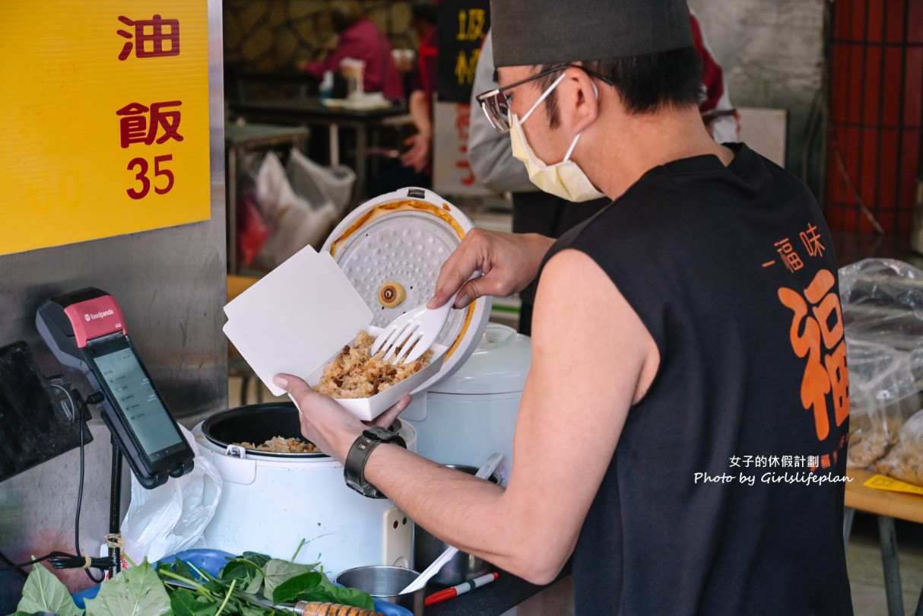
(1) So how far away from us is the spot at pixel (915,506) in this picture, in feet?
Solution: 7.9 ft.
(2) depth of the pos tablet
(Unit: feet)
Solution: 5.8 ft.
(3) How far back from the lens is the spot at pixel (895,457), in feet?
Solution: 8.3 ft.
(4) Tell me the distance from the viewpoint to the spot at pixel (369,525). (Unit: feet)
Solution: 6.0 ft.
